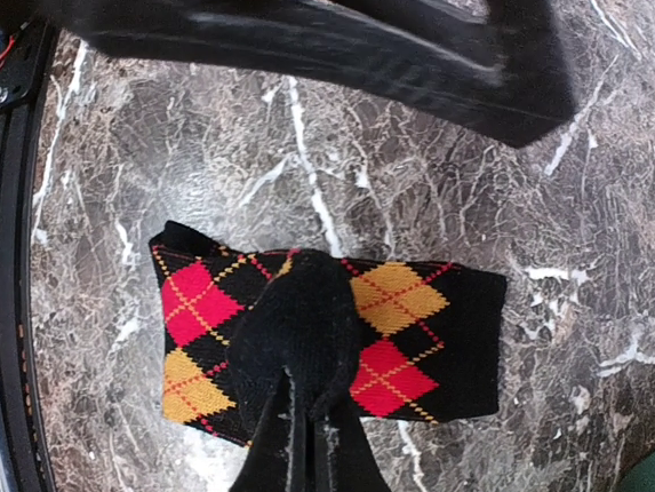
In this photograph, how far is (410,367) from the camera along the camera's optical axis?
17.8 cm

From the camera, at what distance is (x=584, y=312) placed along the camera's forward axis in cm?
17.7

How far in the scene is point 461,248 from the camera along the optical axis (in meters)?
0.188

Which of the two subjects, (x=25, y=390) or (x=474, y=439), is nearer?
(x=474, y=439)

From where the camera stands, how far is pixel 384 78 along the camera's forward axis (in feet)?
0.184

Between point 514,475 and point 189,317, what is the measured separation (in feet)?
0.637

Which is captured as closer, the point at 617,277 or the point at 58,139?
the point at 617,277

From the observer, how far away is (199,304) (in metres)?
0.190

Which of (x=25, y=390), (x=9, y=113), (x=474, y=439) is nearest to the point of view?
(x=474, y=439)

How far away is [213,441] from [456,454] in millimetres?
128

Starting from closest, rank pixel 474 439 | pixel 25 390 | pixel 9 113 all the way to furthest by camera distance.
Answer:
1. pixel 474 439
2. pixel 25 390
3. pixel 9 113

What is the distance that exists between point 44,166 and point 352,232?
214mm

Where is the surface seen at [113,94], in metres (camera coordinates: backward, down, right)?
(-0.218, -0.101, -0.139)

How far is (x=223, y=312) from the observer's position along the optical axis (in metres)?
0.188

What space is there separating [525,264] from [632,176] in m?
0.096

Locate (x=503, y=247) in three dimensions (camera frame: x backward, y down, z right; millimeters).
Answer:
(-186, 1, 89)

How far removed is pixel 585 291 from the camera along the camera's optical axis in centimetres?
17.9

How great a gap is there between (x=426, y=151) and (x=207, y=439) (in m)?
0.192

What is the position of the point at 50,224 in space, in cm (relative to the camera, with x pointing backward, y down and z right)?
(-21.1, -1.5, -17.9)

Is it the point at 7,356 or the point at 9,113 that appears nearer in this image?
the point at 7,356

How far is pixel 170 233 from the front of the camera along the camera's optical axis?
0.650 feet

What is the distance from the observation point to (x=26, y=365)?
0.201m

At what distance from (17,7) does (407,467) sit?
1.384ft
